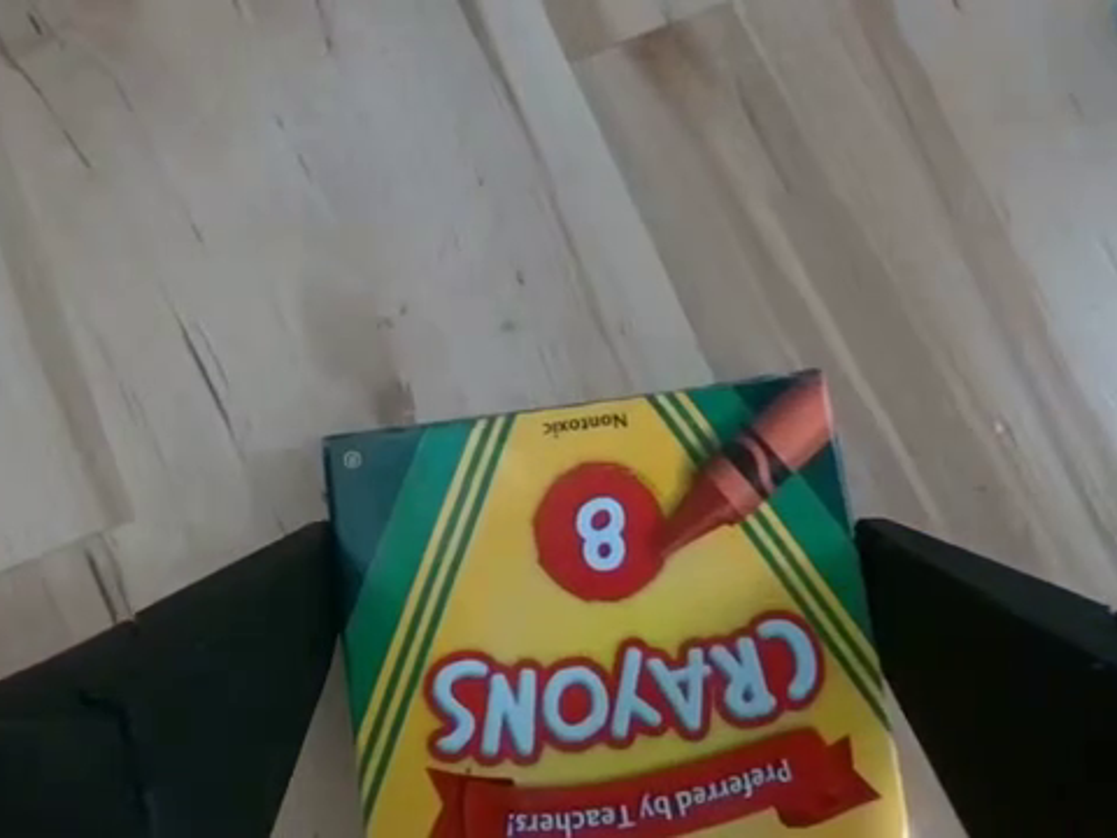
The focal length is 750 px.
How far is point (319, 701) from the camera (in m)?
0.100
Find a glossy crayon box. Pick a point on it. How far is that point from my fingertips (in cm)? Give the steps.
Where the fingertips would meet: at (614, 543), depth ≈ 10.9 cm
Glossy crayon box: at (608, 615), depth ≈ 8.9 cm
Ahead = object depth − fingertip depth = 8.9 − 10.9 = -2.0 cm
Right of the fingertips ≈ -0.3 cm
Down from the fingertips ≈ 0.5 cm
Straight-line distance = √(ahead² + right² + down²) = √((-2.0)² + (-0.3)² + 0.5²) = 2.1 cm
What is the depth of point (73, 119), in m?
0.109
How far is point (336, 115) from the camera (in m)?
0.110
